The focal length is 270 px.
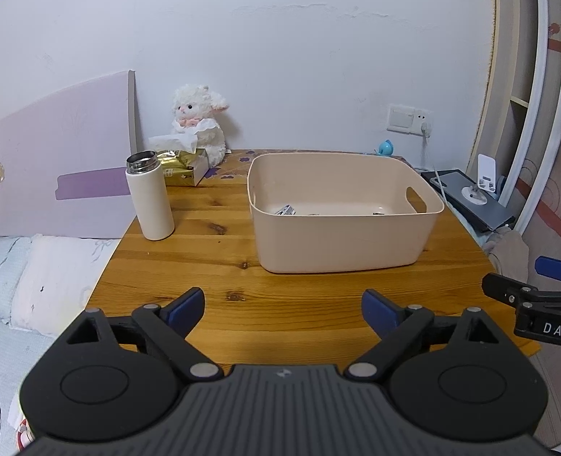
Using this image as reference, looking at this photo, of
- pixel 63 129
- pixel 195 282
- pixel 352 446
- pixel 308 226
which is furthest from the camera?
pixel 63 129

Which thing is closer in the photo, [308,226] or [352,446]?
[352,446]

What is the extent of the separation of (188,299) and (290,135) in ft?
2.44

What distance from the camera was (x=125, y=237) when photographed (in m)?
0.46

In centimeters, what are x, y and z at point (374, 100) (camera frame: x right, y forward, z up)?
(28.7, 72.2, 38.9)

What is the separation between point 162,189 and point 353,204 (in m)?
0.37

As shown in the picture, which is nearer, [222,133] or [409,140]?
[222,133]

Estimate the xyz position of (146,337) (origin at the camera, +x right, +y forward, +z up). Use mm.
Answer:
(-44, 75, -36)

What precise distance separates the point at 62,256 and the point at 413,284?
3.421 ft

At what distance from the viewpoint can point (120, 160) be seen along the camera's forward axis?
68.9 centimetres

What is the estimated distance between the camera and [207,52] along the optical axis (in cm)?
61.5

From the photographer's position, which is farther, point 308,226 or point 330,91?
point 330,91

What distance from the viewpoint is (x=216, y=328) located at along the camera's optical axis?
0.33 meters

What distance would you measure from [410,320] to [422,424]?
5.0 cm

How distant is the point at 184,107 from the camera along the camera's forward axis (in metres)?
0.61

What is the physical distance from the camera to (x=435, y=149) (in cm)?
82.2

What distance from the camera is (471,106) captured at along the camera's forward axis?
0.71 meters

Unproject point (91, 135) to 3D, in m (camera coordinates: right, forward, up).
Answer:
(-0.584, 0.645, 0.281)

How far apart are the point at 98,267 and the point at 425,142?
45.65 inches

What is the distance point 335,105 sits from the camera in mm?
735

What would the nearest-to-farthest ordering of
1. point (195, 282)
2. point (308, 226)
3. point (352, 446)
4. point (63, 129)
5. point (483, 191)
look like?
point (352, 446) < point (308, 226) < point (195, 282) < point (63, 129) < point (483, 191)

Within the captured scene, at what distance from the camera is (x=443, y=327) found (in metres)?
0.08

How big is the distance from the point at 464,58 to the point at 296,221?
85.7cm
